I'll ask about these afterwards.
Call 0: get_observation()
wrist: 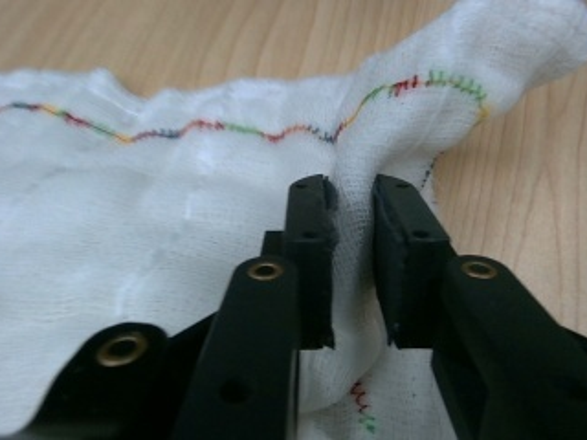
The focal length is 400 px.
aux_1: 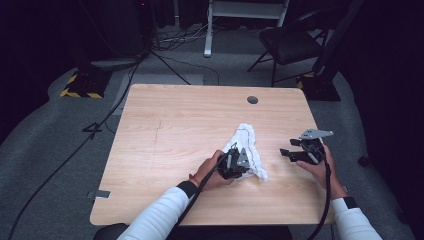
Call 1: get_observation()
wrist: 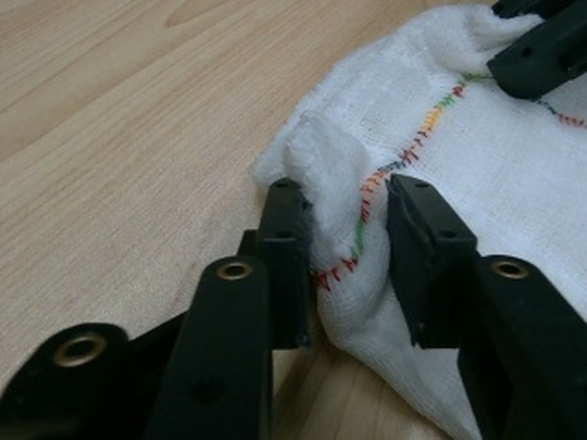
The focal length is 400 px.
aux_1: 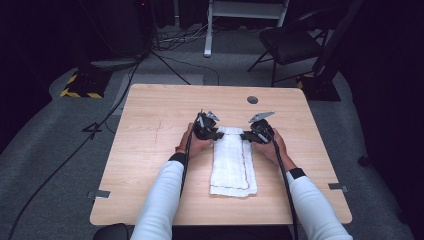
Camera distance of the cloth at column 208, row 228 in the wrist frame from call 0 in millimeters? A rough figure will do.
111mm
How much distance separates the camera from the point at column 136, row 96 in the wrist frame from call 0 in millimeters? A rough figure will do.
177mm
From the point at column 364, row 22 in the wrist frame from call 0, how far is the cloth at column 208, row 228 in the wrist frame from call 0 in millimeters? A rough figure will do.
117mm
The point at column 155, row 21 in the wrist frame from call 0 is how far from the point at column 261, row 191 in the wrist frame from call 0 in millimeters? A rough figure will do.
129mm
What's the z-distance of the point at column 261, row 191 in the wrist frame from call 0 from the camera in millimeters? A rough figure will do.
124mm
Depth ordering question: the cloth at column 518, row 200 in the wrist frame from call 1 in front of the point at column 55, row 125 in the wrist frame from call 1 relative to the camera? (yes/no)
yes
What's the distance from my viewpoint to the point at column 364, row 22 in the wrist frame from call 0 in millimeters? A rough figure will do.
169mm
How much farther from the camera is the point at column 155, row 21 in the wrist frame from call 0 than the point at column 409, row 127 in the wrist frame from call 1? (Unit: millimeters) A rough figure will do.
87mm
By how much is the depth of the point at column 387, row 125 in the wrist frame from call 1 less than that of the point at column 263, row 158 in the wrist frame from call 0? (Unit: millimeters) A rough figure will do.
24mm
